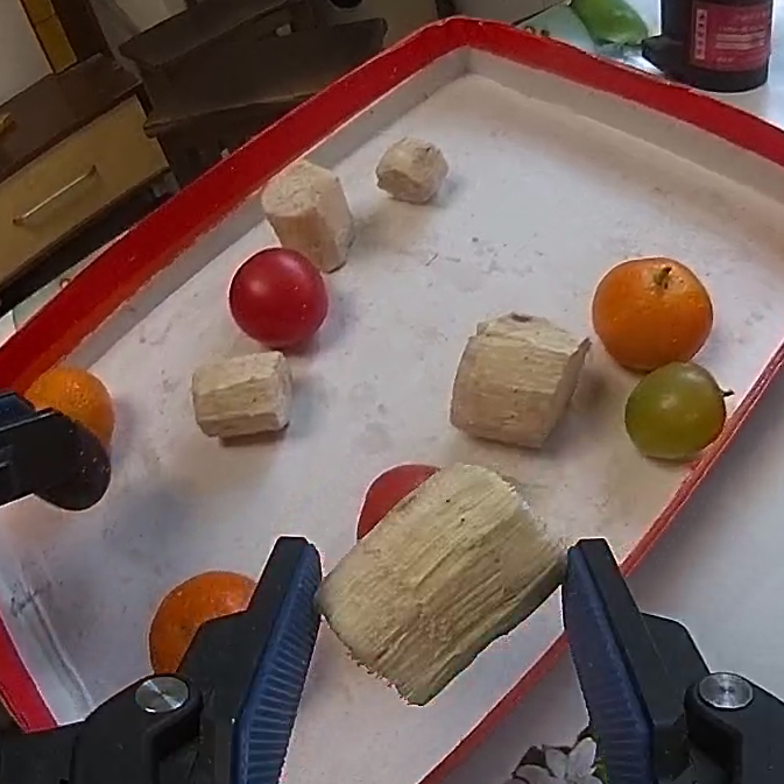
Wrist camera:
> From end to end, how long is the small tan cube located at (304, 203)?
The span of the small tan cube located at (304, 203) along its longest direction is 0.041 m.
> How far should the jaws open to grab the small tan cube located at (304, 203)?
The breadth of the small tan cube located at (304, 203) is about 0.028 m.
> Is the red-rimmed white tray located at (583, 161) nearer the camera than the small tan cube located at (304, 203), or is it the reverse?
Checking the red-rimmed white tray located at (583, 161) against the small tan cube located at (304, 203), the one with less depth is the small tan cube.
